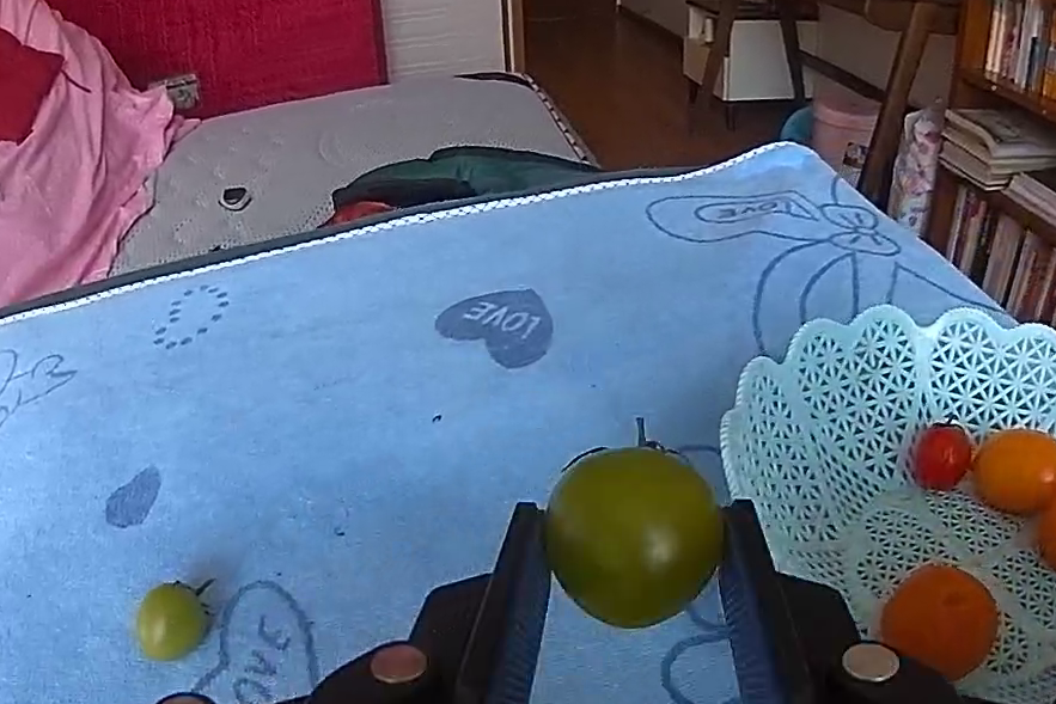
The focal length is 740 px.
Q: Would the green tomato at (630, 515) make it through a 40 mm-wide passage?
A: Yes.
Q: Please estimate how far the red tomato at (942, 451) lies from the green tomato at (630, 515).
A: 215 mm.
Q: Which of the blue towel and the orange at (942, 618) is the camera farther from?
A: The blue towel.
Q: Please report the distance between the lens and the red tomato at (942, 451).
A: 282 mm.
Q: distance camera the green tomato at (630, 515)
A: 109 mm.
Q: How far would I have to move to get from the blue towel at (325, 423) to the orange at (942, 618) in a straight line?
A: 281 mm.
